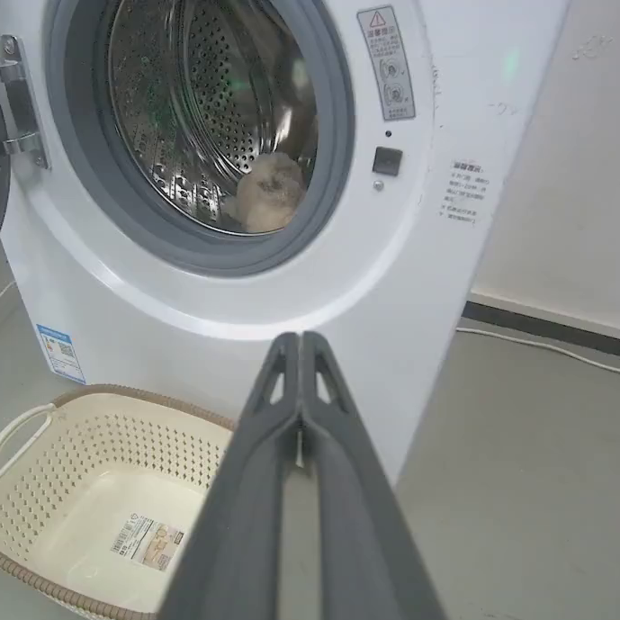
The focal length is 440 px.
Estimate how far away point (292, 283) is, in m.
0.485
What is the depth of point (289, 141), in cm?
78.1
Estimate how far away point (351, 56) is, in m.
0.342
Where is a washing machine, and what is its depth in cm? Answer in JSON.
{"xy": [238, 156], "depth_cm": 83.2}
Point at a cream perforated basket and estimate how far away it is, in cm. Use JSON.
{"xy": [77, 516], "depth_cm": 59.8}
